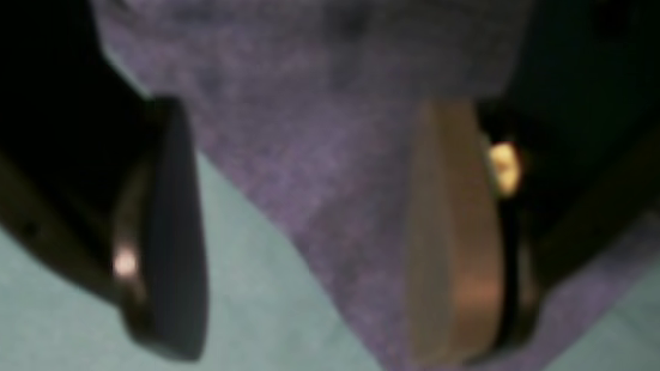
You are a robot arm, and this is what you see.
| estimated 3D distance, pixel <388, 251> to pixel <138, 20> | 4.9 inches |
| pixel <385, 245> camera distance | 9.9 inches |
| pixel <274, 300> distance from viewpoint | 9.3 inches |
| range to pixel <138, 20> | 8.9 inches |
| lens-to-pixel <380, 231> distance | 9.9 inches |
